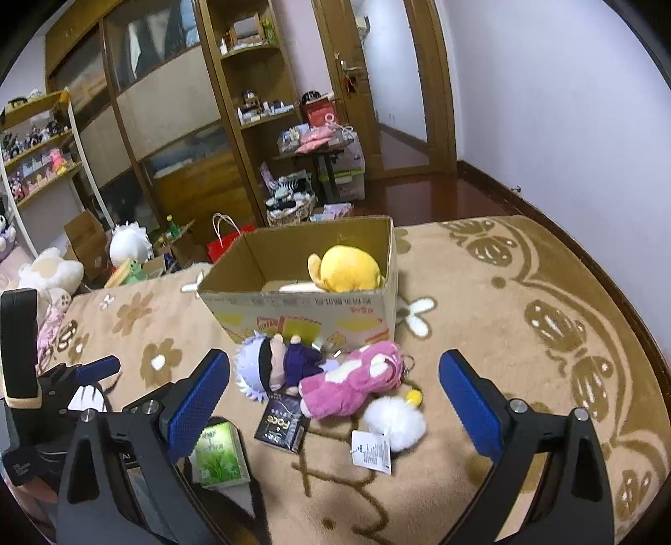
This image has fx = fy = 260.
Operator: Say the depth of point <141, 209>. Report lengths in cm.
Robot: 144.7 cm.
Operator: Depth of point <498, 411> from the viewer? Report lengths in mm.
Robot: 63 mm.
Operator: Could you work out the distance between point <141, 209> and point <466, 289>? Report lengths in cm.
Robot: 200.9 cm.
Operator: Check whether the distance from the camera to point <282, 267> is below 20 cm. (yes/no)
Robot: No.
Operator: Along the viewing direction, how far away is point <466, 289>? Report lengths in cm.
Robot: 34.5 cm.
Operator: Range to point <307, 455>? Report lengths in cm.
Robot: 23.0 cm.
